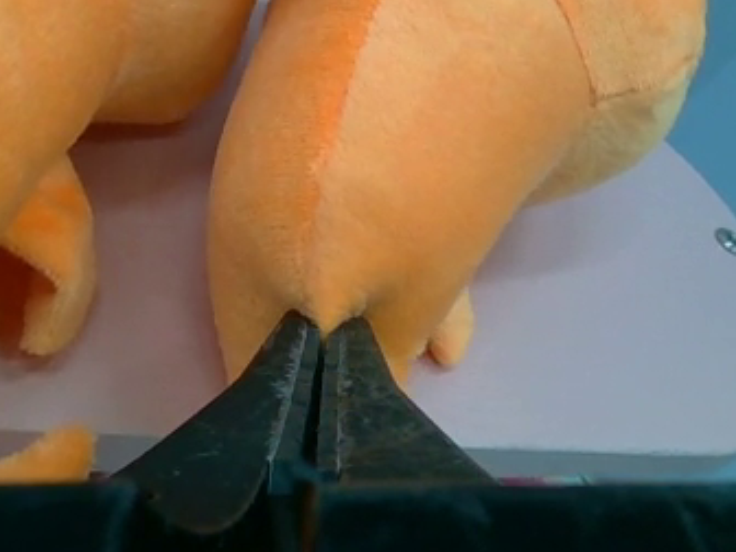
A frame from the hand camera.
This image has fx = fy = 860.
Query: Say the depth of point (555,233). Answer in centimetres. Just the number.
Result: 27.3
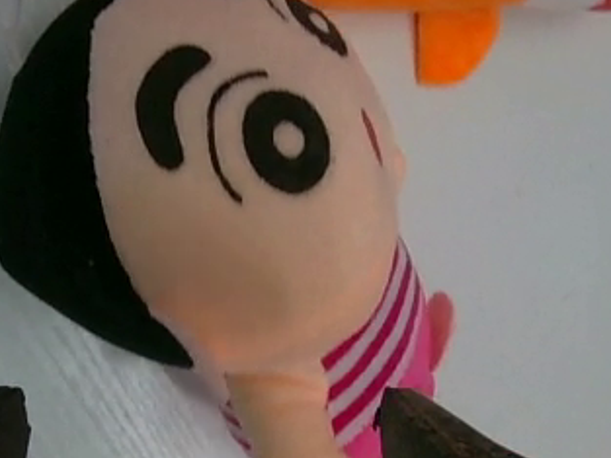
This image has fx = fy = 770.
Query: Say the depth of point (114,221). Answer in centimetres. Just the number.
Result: 15.2
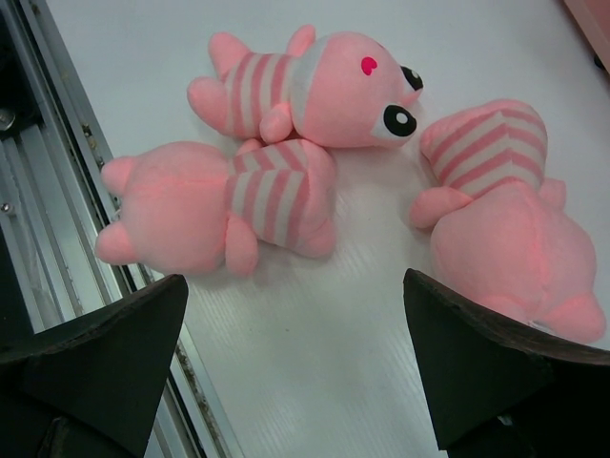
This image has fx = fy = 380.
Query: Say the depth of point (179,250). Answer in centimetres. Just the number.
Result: 28.5
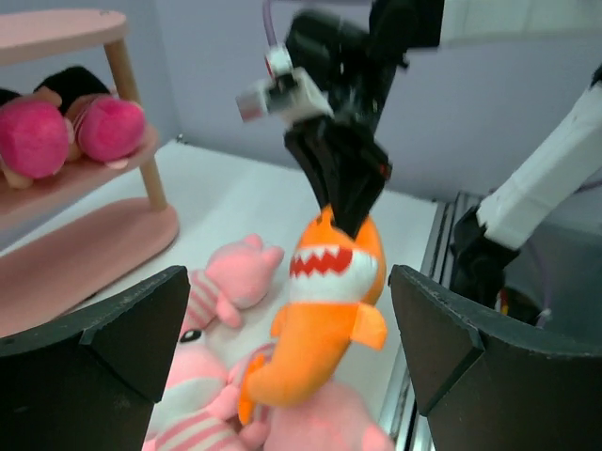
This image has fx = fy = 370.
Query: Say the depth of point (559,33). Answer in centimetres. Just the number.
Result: 31.1
